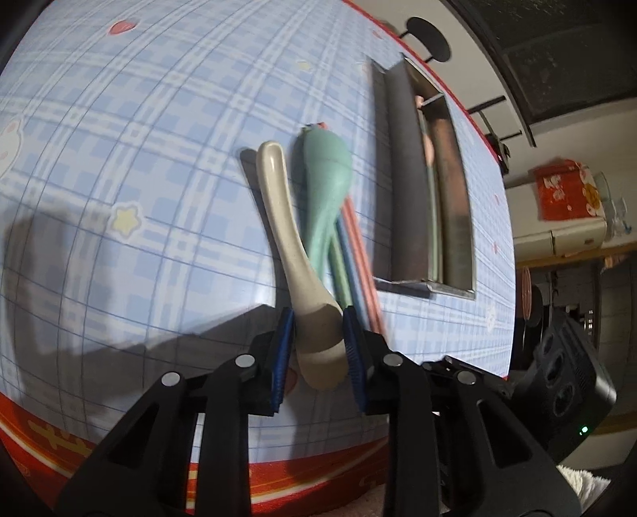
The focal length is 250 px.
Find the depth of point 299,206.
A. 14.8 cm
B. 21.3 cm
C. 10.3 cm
A
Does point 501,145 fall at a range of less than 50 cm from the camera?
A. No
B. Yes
A
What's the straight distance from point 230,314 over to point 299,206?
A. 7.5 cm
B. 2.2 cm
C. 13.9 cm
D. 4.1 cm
A
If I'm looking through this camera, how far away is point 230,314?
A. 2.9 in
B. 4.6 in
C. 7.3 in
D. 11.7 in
B
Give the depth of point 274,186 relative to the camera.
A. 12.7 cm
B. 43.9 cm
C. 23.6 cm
A
